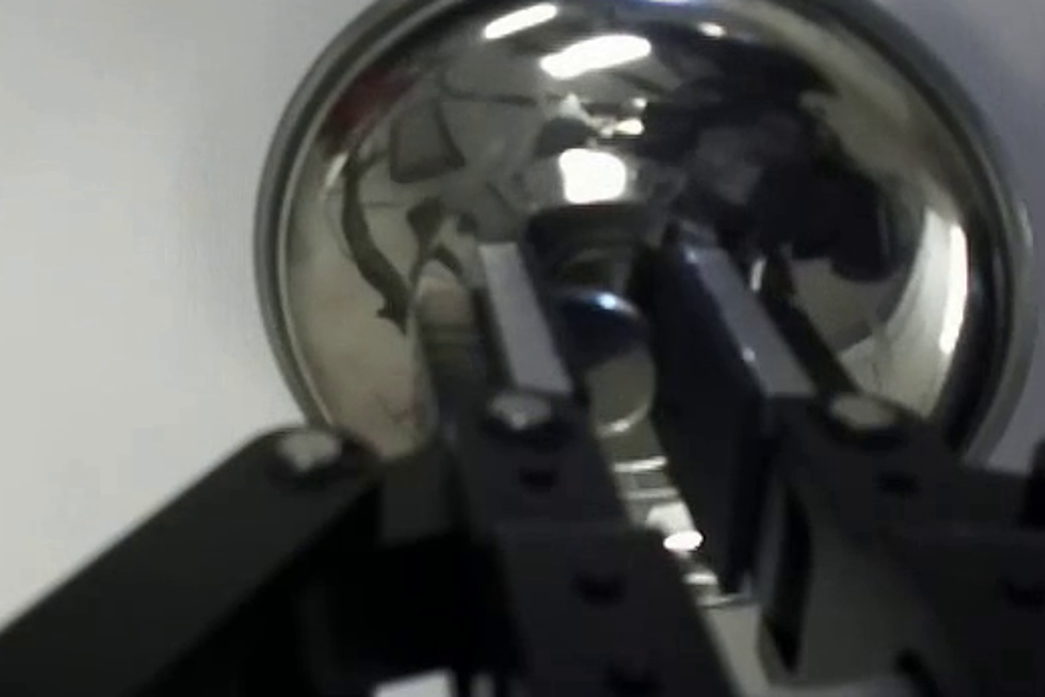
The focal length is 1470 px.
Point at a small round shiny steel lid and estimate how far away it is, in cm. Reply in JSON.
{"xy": [623, 69], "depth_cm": 18.3}
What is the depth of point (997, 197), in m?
0.180
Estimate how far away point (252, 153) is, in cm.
22.1
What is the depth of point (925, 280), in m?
0.183
